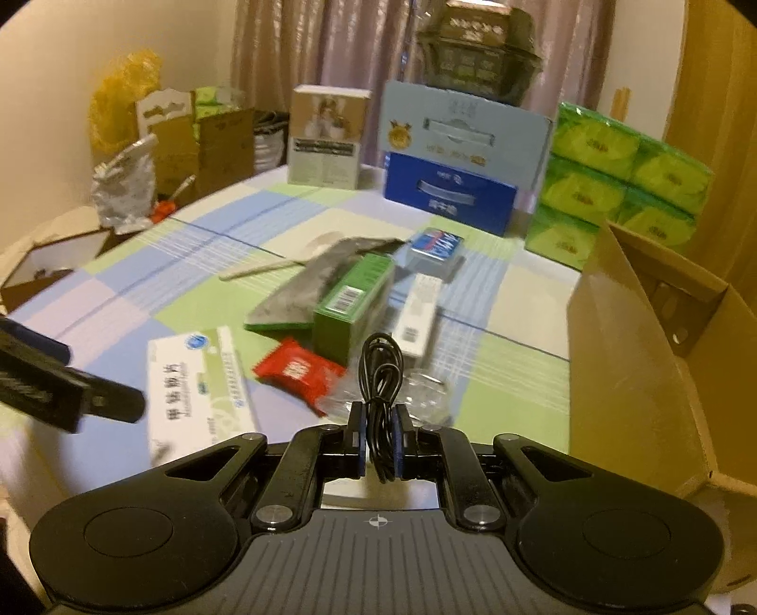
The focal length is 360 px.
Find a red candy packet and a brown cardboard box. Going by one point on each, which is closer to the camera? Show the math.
Red candy packet: at (298, 370), depth ≈ 25.0 cm
Brown cardboard box: at (663, 340), depth ≈ 14.8 cm
Compare the depths: 14.8 < 25.0
Closer to the camera: brown cardboard box
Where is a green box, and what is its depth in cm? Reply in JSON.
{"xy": [350, 312], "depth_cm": 25.4}
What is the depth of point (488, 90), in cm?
43.0
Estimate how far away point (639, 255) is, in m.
0.32
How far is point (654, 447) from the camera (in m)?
0.13
